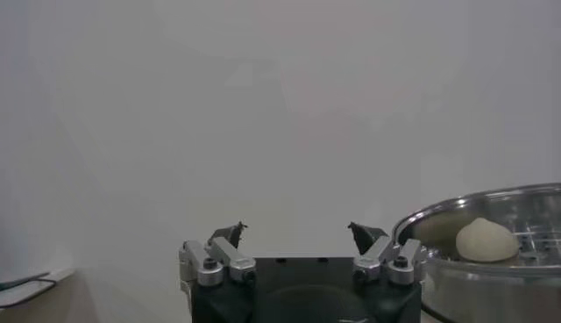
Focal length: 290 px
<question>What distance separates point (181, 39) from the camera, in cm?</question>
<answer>About 62.6 cm from the camera.</answer>
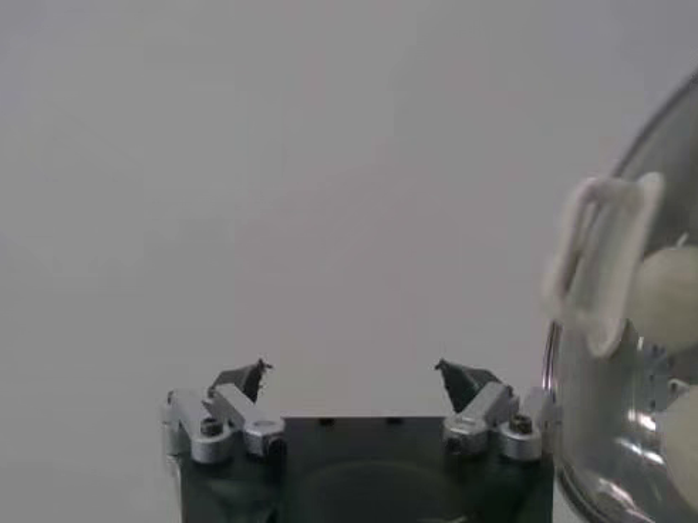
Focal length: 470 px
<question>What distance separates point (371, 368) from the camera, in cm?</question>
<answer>About 59.0 cm from the camera.</answer>
